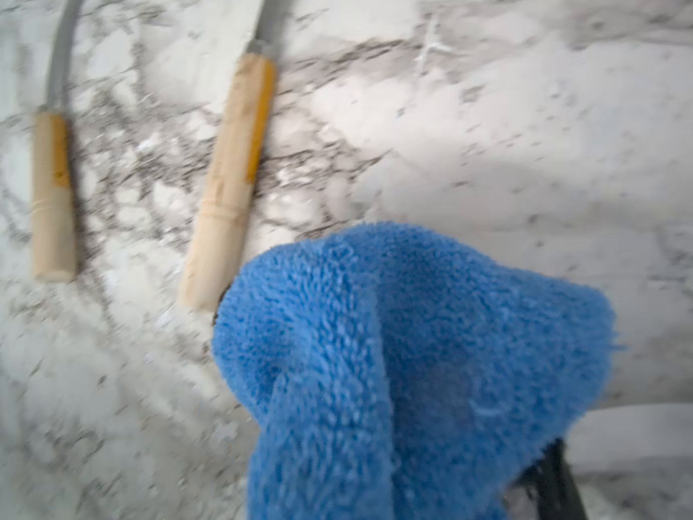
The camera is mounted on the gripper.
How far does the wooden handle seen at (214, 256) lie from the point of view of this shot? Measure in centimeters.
16.5 cm
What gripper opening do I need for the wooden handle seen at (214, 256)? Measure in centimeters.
2.3 cm
